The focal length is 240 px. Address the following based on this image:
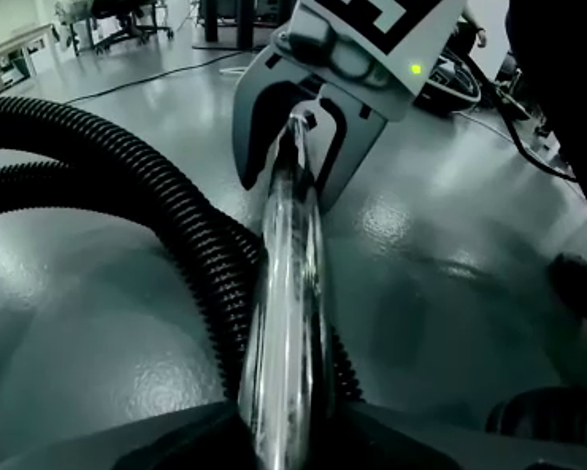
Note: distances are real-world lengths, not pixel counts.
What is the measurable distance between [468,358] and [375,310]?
4.04 inches

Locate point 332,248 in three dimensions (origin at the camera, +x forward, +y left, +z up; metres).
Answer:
(0.236, -0.038, -0.013)

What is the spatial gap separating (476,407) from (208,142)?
0.45m

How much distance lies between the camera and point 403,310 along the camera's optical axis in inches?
7.87

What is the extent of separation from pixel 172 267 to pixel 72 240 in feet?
0.42

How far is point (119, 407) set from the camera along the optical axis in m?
0.11

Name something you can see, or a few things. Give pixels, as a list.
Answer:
- shiny metal wand [289,281]

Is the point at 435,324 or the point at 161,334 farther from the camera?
the point at 435,324

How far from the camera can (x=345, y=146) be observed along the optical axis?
17.9 centimetres

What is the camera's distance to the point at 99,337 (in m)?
0.14

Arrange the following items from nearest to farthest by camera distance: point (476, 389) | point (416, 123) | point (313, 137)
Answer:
point (476, 389), point (313, 137), point (416, 123)

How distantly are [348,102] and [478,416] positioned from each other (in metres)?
0.27

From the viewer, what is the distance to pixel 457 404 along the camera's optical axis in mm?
145

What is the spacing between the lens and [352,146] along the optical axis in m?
0.18

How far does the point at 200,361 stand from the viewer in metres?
0.14

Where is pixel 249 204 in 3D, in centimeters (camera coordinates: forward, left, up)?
(26.5, 4.8, 3.5)

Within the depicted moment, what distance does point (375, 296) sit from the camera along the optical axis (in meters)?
0.21
